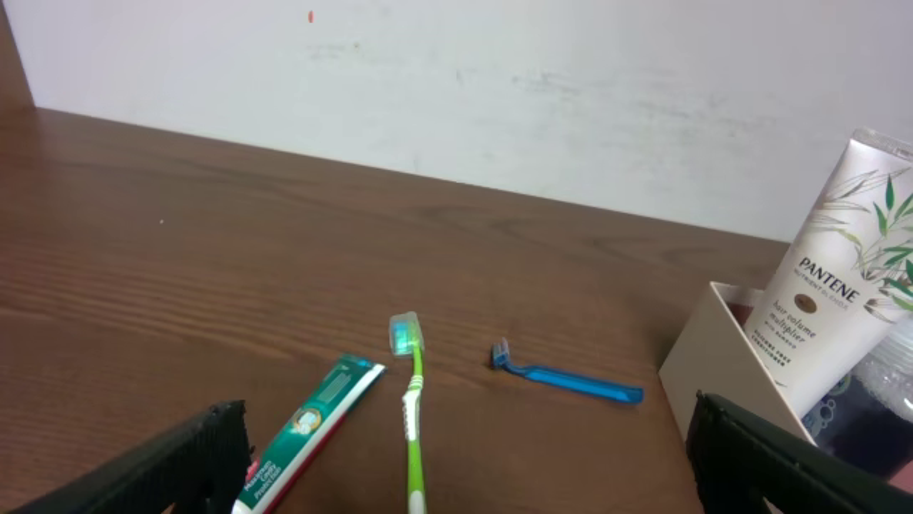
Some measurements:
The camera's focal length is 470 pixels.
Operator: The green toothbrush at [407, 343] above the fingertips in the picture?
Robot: Yes
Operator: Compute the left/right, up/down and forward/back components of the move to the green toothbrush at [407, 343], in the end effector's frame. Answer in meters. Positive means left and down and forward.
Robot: 0.038, 0.130, 0.202
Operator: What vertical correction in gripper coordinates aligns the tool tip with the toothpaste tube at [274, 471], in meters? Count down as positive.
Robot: 0.123
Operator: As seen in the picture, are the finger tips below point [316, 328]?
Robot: Yes
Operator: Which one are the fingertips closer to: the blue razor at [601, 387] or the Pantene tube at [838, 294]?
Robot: Pantene tube
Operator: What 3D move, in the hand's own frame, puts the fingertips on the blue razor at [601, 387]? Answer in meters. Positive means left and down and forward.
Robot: -0.102, 0.158, 0.188
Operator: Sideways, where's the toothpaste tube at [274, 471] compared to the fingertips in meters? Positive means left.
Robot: 0.091
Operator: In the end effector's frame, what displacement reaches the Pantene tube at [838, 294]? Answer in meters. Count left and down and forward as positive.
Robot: -0.188, 0.044, 0.126
